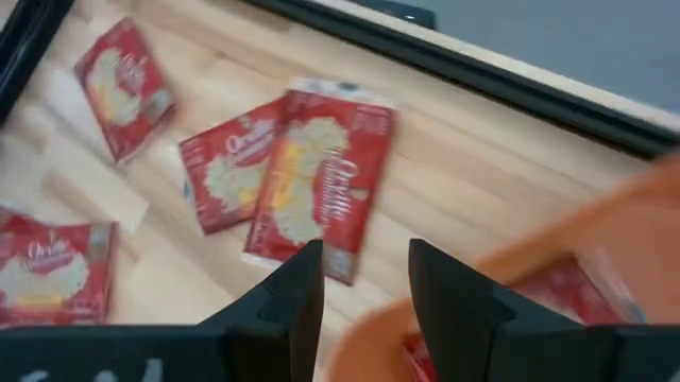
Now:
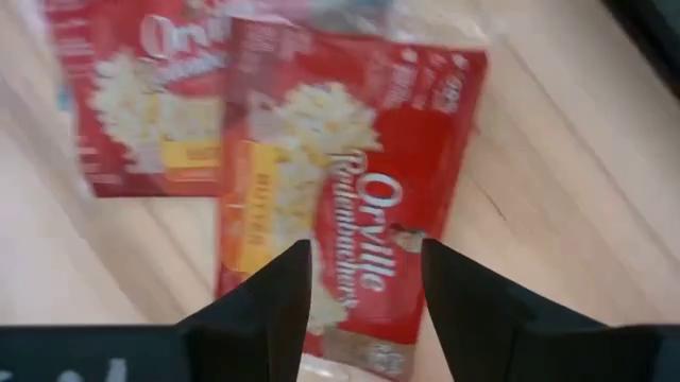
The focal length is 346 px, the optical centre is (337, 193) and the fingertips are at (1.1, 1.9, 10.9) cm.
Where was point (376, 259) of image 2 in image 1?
[341, 203]
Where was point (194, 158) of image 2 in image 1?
[255, 192]
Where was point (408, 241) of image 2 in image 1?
[357, 193]
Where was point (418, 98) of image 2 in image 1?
[367, 126]
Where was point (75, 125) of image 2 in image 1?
[195, 197]
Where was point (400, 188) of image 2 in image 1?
[357, 168]
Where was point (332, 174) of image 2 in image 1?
[324, 159]
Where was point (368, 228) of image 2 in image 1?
[339, 187]
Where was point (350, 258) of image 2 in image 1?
[328, 202]
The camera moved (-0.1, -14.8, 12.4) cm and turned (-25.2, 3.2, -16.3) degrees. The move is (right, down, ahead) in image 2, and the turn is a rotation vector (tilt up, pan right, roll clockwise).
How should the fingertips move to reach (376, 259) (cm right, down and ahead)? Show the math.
Match in image 1: (341, 203)
Lens distortion: small
Corrected for the turn = (341, 203) rotated by (25.2, -3.2, 16.3) degrees = (341, 42)
Parallax in y = 42 - 259 = -217 px
Pixels from centre = 42 - 193 = -151 px
Depth = (focal length · move down - pixels from centre · move ahead) / parallax = (346 · (-14.8) - (-151) · 12.4) / (-217) = (-5120.8 - (-1872.4)) / (-217) = -3248.4 / (-217) = 15.0 cm
Right of the camera = (x - centre x) · depth / focal length = (376 - 337) · 15.0 / 346 = 1.7 cm
Down from the camera = (y - centre y) · depth / focal length = (259 - 193) · 15.0 / 346 = 2.9 cm
From the fingertips = (right, down, depth) - fingertips = (1.7, 2.9, 15.0) - (1.1, 1.9, 10.9) = (0.6, 1.0, 4.1) cm
If I closed now, would that point be between the fingertips? no
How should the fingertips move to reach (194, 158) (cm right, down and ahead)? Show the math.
Match in image 1: (255, 192)
Lens distortion: small
Corrected for the turn = (255, 192) rotated by (25.2, -3.2, 16.3) degrees = (251, -1)
Parallax in y = -1 - 158 = -159 px
Pixels from centre = -1 - 193 = -194 px
Depth = (focal length · move down - pixels from centre · move ahead) / parallax = (346 · (-14.8) - (-194) · 12.4) / (-159) = (-5120.8 - (-2405.6)) / (-159) = -2715.2 / (-159) = 17.1 cm
Right of the camera = (x - centre x) · depth / focal length = (194 - 337) · 17.1 / 346 = -7.1 cm
Down from the camera = (y - centre y) · depth / focal length = (158 - 193) · 17.1 / 346 = -1.7 cm
From the fingertips = (right, down, depth) - fingertips = (-7.1, -1.7, 17.1) - (1.1, 1.9, 10.9) = (-8.2, -3.6, 6.2) cm
If I closed now, would that point be between the fingertips? no
